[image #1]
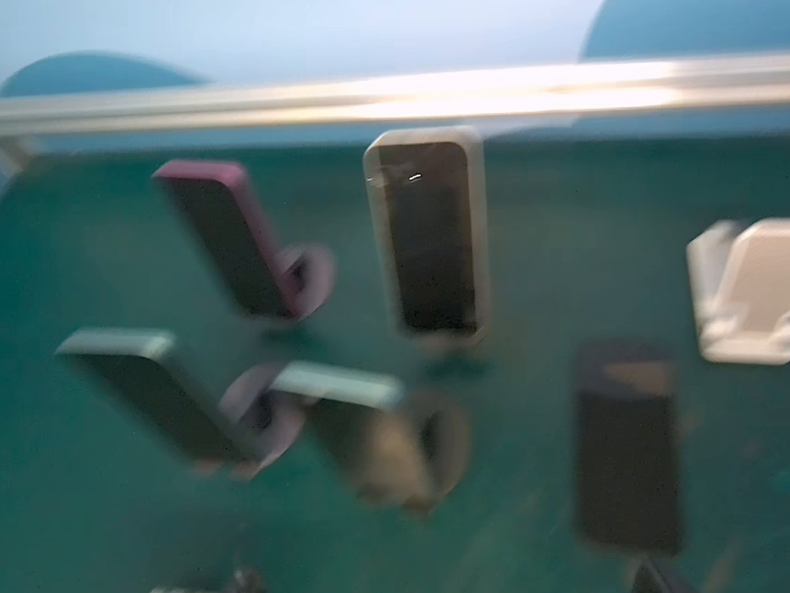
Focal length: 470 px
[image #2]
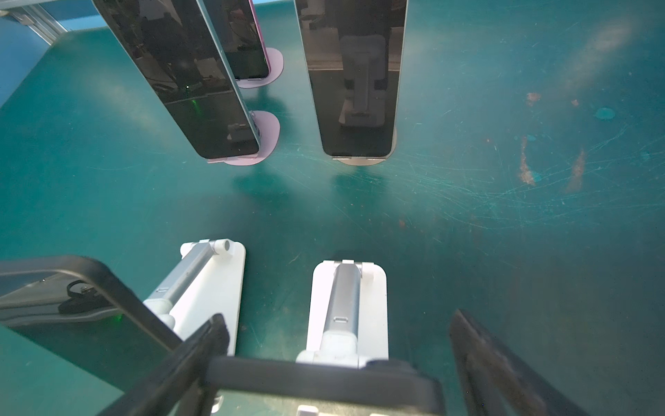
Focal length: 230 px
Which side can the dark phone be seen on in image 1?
right
